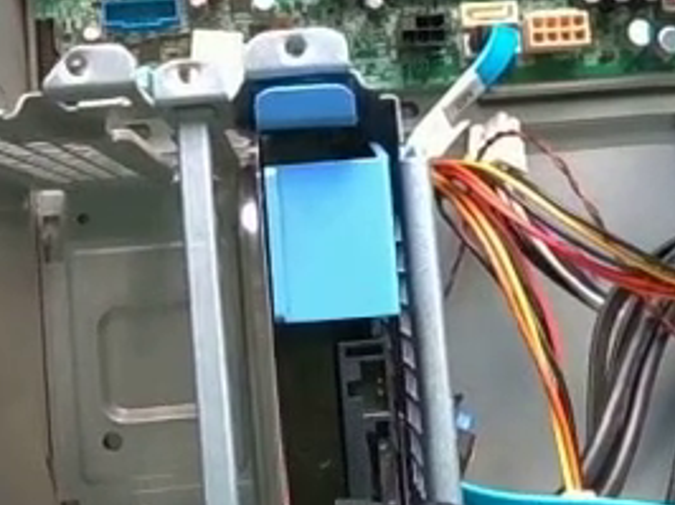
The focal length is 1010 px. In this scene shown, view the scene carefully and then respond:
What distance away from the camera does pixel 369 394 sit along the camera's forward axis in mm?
172

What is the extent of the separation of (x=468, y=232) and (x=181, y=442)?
0.112m

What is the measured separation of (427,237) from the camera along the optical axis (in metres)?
0.179

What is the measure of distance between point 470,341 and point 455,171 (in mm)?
60

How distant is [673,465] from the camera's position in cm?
32.4

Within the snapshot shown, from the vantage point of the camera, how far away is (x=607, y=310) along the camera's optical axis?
11.14 inches

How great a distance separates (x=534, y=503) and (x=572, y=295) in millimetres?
107

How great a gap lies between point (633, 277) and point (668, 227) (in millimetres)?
71

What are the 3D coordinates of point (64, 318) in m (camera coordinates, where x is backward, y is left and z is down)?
(-0.321, 0.086, 0.020)

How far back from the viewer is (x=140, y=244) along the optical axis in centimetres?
32.2

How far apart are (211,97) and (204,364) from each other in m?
0.045

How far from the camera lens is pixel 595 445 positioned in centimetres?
26.1

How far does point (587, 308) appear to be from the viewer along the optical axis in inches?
11.64

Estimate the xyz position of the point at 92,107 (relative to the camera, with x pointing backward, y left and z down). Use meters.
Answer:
(-0.179, 0.044, -0.026)

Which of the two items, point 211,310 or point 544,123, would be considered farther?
point 544,123

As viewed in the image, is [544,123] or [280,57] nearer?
[280,57]

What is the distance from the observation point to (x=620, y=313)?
0.932 feet

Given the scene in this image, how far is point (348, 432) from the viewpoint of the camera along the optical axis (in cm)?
17.2

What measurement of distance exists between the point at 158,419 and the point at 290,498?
0.519ft

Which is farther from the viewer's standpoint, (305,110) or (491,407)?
(491,407)

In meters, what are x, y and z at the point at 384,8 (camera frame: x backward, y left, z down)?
(-0.311, -0.015, -0.077)
